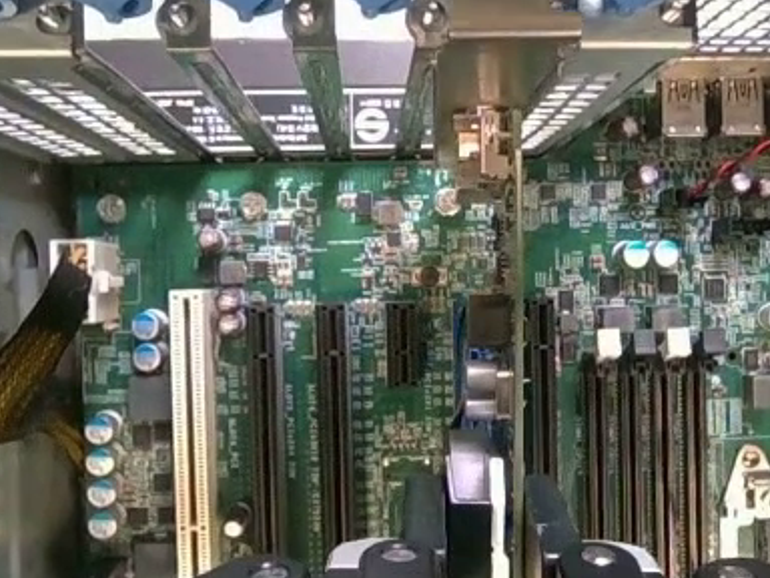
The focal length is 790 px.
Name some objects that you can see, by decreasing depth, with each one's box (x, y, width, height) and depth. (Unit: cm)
- black memory slot: [682, 361, 28, 215]; 24.0 cm
- black memory slot: [648, 367, 30, 209]; 24.0 cm
- black memory slot: [580, 355, 28, 183]; 23.9 cm
- black expansion slot: [525, 299, 34, 179]; 23.7 cm
- black expansion slot: [385, 301, 40, 86]; 23.5 cm
- black expansion slot: [247, 307, 40, 247]; 23.2 cm
- black expansion slot: [315, 303, 40, 249]; 23.0 cm

